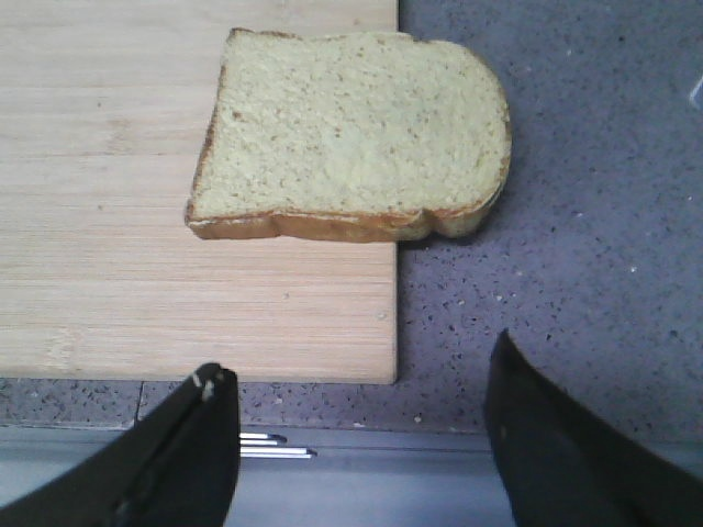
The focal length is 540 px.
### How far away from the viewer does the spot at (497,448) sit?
4.3 inches

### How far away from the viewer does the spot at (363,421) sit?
9.0 inches

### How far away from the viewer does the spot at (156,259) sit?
9.9 inches

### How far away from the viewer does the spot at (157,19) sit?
12.4 inches

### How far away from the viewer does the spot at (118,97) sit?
11.5 inches

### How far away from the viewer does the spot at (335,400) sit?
9.2 inches

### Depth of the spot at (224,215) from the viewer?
9.3 inches

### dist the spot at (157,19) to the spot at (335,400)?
9.4 inches

